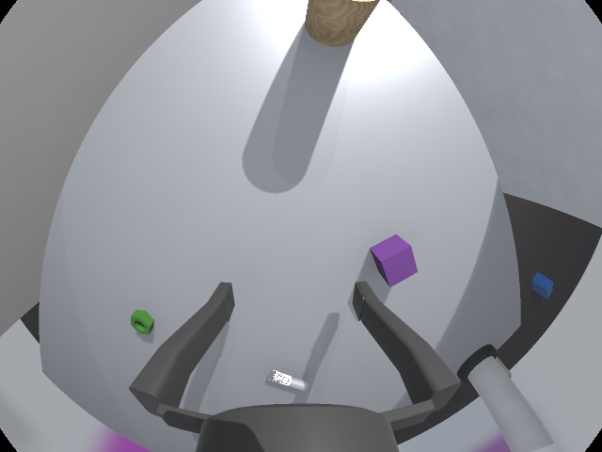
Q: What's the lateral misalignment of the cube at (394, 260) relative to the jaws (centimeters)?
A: 7.9 centimeters to the right to line up with the cube at (394, 260).
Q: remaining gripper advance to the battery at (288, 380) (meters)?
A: 0.013 meters ahead.
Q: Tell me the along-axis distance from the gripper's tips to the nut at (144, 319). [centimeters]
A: About 0.8 centimeters, forward only.
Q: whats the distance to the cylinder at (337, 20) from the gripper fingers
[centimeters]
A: The gap is 20.1 centimeters.
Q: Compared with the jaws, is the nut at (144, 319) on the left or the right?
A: Left, judging by the image.
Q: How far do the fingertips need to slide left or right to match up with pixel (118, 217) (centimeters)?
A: Should be 16.8 centimeters to the left.
